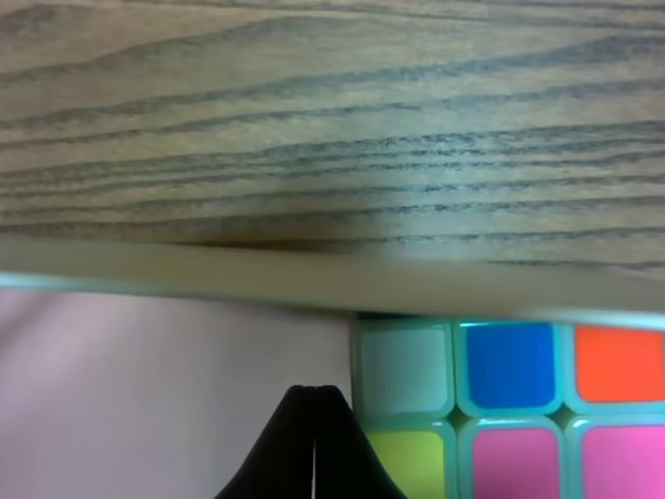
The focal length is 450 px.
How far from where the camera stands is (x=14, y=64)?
0.474ft

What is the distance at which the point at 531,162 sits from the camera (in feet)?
0.456

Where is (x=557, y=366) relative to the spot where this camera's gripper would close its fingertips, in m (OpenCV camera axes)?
(0.054, -0.009, 0.005)

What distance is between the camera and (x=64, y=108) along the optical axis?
5.67 inches

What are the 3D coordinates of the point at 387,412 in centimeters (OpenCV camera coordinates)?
(1.2, 3.6, 10.0)

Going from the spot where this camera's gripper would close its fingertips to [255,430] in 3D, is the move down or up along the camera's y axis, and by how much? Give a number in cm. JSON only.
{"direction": "down", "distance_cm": 2.4}

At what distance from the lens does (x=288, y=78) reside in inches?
5.55

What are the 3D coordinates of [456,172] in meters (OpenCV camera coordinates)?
(0.038, -0.024, 0.140)

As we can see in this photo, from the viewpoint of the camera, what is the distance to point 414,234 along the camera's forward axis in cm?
14.1

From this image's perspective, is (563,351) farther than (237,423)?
No

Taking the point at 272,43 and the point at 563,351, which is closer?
the point at 563,351

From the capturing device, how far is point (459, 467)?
10.0 cm

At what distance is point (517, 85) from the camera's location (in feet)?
0.455

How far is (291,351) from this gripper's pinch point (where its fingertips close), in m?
0.049

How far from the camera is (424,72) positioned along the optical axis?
139mm

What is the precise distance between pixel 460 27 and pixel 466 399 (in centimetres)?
10.8

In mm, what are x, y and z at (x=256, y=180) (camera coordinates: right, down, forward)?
(-24, -22, 142)

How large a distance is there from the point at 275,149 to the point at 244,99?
0.062 feet

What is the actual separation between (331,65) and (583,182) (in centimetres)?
8.4

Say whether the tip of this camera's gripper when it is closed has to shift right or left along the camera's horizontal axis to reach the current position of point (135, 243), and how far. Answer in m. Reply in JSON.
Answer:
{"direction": "left", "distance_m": 0.059}

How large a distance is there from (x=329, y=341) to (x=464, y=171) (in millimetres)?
67

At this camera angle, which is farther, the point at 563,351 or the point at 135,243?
the point at 135,243

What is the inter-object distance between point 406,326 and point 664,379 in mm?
57

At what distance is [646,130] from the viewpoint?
138 mm

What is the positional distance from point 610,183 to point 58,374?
18.5cm
